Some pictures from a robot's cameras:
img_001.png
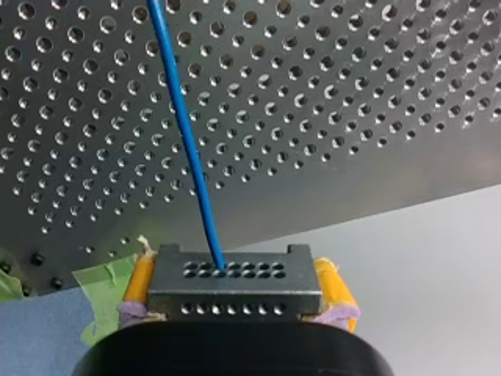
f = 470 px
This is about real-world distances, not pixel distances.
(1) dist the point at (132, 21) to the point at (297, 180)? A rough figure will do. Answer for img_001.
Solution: Close to 0.16m.
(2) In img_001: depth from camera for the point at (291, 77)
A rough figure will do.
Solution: About 0.31m from the camera.
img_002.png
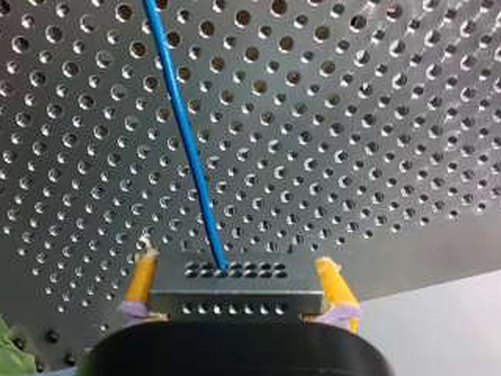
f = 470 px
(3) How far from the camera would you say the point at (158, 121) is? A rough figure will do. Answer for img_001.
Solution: Its depth is about 0.31m.
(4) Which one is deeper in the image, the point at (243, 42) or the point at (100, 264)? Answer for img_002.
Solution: The point at (100, 264), I'd say.
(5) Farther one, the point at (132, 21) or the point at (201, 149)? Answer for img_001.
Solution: The point at (201, 149) is further away.
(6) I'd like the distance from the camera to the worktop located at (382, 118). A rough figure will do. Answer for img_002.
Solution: About 0.30m.
